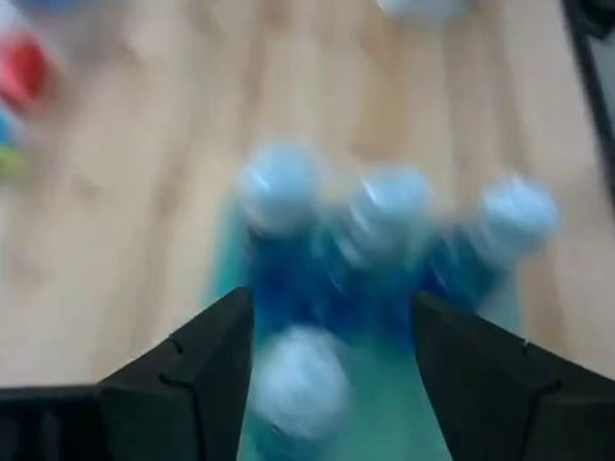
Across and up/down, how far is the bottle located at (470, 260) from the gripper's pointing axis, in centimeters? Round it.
It's 7 centimeters to the right and 2 centimeters down in the gripper's frame.
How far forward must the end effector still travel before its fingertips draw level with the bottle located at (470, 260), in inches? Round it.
Close to 3 inches.
